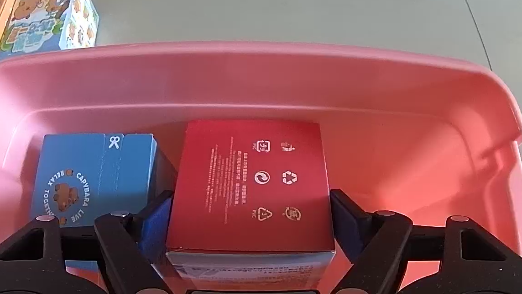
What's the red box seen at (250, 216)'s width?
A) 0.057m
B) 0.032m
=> A
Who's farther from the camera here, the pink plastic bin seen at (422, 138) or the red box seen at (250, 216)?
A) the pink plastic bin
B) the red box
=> A
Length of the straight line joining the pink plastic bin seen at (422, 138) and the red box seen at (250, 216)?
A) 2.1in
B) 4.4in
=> B
